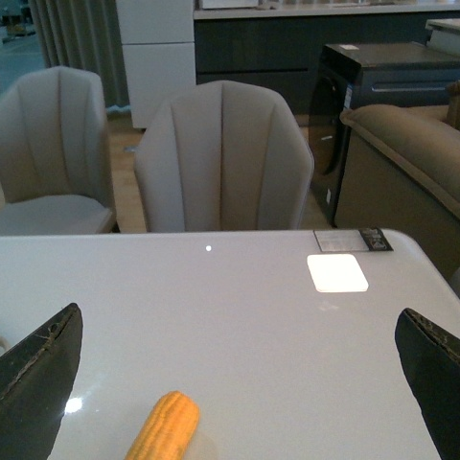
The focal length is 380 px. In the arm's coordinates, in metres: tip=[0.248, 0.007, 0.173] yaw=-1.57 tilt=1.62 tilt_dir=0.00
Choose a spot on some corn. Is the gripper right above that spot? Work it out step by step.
Corn: at (164, 428)
Going straight down, the gripper lands: below the image
Error right in the image ≈ -0.059 m
Error up in the image ≈ 0.164 m
Image right, in the arm's axes = (cos(yaw), sin(yaw)) = (cos(-1.57), sin(-1.57)) = (0.001, -1.000)
Image up, in the arm's axes = (-sin(yaw), cos(yaw)) = (1.000, 0.001)
Move = error right × image right + error up × image up = -0.059 × (0.001, -1.000) + 0.164 × (1.000, 0.001) = (0.164, 0.059) m
Target = tip + move = (0.248, 0.007) + (0.164, 0.059) = (0.412, 0.066) m
Distance to move = √(0.164² + 0.059²) = 0.174 m
Lined up (within 0.02 m)? 0.174 ≥ 0.02, so no
